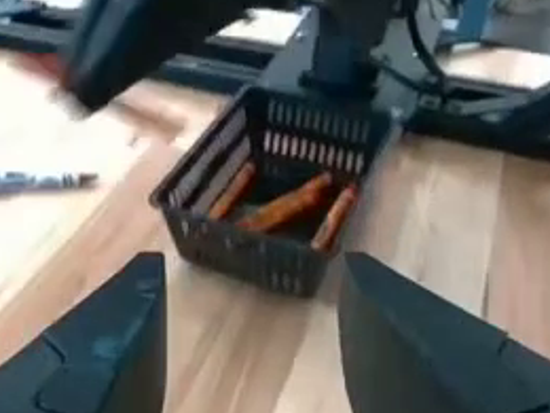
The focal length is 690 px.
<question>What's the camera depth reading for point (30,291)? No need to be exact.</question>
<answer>40 cm</answer>
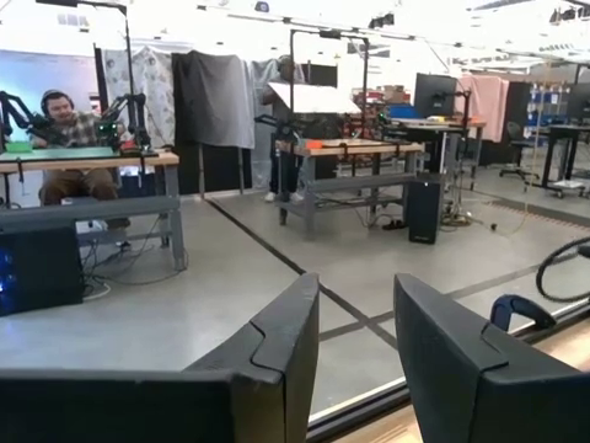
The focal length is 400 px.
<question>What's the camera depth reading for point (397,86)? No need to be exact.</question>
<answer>491 cm</answer>
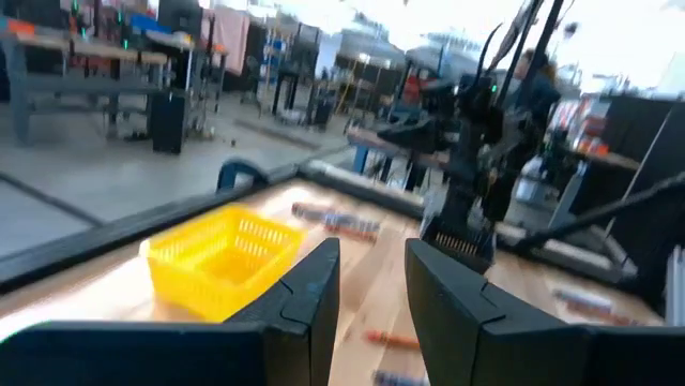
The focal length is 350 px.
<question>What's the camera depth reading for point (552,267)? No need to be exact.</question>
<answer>68 cm</answer>
